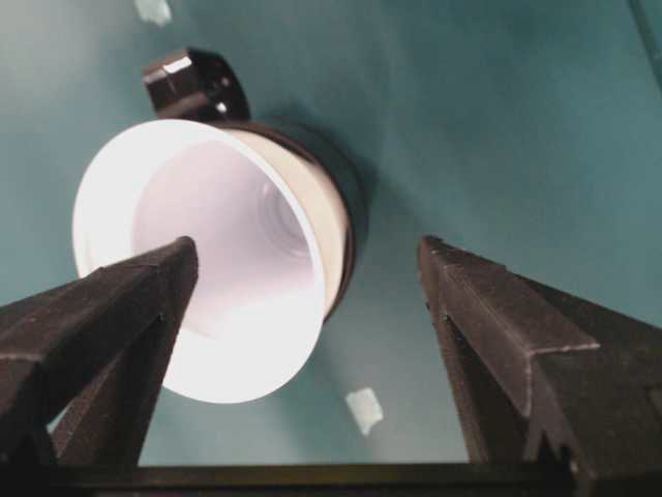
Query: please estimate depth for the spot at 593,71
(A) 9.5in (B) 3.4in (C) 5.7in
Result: (A)
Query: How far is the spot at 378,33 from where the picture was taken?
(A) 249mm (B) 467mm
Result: (A)
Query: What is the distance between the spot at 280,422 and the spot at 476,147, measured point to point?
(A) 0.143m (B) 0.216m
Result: (A)
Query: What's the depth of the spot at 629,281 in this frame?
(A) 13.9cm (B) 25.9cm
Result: (B)
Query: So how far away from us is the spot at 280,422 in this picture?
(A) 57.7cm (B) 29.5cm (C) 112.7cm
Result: (B)
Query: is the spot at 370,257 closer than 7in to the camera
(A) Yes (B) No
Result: (B)
